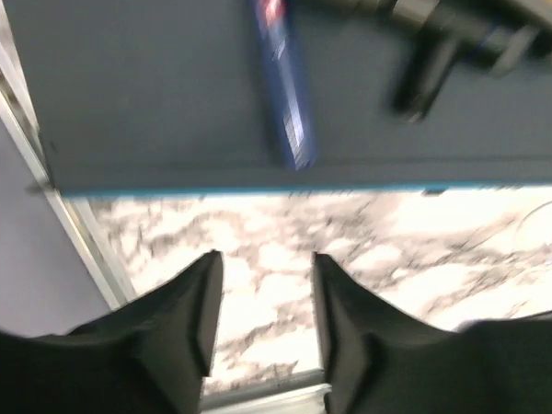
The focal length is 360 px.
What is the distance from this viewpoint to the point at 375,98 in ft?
0.701

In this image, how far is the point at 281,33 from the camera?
192 mm

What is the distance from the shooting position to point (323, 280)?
11.0 centimetres

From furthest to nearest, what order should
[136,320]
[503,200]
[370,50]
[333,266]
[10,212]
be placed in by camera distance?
[503,200]
[10,212]
[370,50]
[333,266]
[136,320]

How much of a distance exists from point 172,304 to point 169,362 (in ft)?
0.052

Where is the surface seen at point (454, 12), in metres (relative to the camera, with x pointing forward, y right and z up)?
(0.182, 0.091, 0.099)

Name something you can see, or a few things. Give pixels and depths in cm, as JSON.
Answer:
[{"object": "marble table", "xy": [382, 239], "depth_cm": 30.1}, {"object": "dark mat", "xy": [152, 101], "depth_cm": 21.1}]

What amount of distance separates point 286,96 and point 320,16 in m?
0.047

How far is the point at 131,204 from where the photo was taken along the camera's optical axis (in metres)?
0.281

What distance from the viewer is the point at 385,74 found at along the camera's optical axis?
209mm

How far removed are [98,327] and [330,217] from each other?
233mm

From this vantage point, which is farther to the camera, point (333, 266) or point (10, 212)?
point (10, 212)

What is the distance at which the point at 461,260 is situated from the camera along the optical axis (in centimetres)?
31.3

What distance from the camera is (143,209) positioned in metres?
0.283

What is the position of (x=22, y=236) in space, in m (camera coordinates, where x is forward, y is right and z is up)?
(0.260, -0.182, -0.022)

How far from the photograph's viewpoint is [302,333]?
339mm

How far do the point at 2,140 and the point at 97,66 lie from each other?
0.128 metres

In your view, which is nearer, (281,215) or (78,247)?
(281,215)
